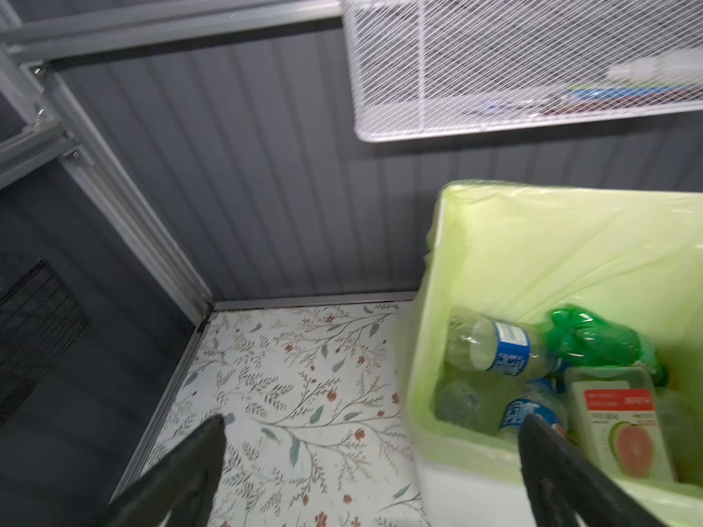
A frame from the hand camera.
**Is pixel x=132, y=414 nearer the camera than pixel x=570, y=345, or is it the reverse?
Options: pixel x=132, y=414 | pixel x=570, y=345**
pixel x=570, y=345

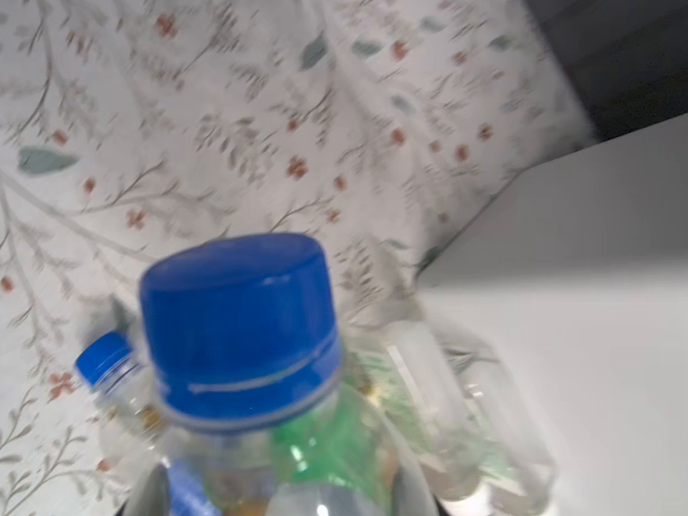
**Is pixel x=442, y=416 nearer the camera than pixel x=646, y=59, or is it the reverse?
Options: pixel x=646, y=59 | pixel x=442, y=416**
pixel x=442, y=416

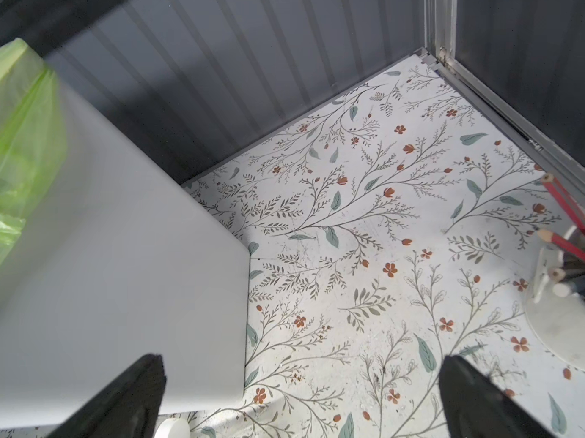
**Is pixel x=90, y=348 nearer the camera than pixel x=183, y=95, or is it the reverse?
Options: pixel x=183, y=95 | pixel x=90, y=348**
pixel x=90, y=348

